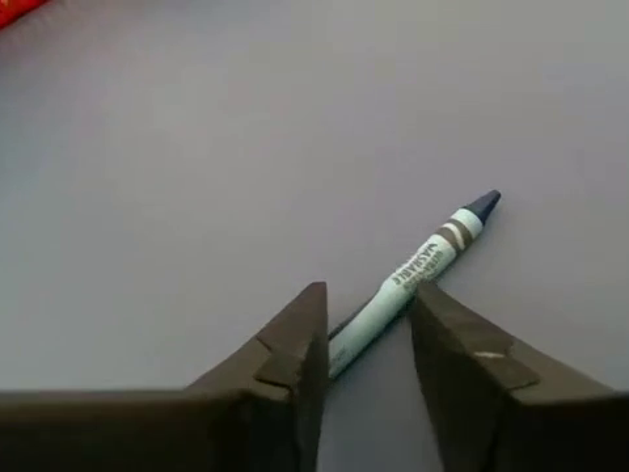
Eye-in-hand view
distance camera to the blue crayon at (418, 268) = 0.107 m
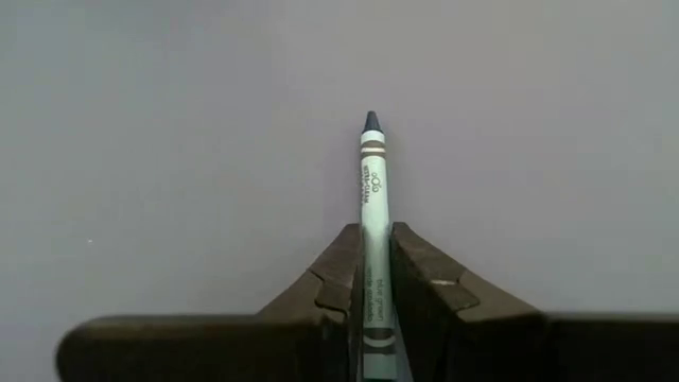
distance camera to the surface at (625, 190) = 0.103 m
